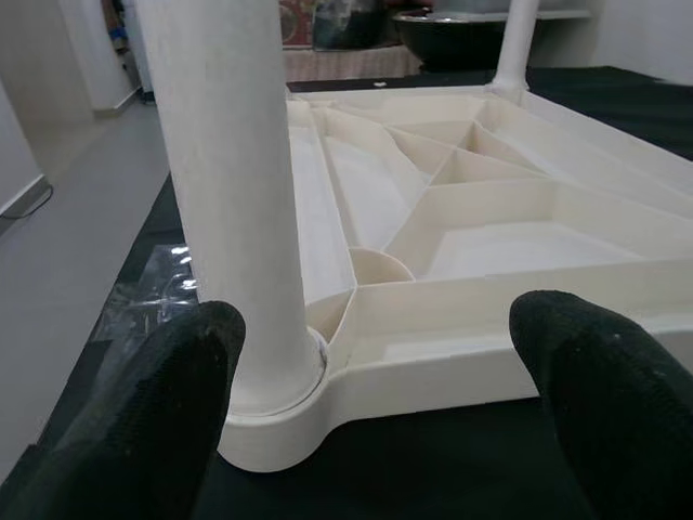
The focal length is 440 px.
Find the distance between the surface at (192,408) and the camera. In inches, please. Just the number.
2.9

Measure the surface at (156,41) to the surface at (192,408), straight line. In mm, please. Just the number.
98

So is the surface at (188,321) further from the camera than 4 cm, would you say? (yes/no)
yes

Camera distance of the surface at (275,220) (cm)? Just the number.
14.1

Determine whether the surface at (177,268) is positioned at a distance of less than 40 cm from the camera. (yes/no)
yes

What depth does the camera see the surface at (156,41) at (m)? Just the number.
0.117

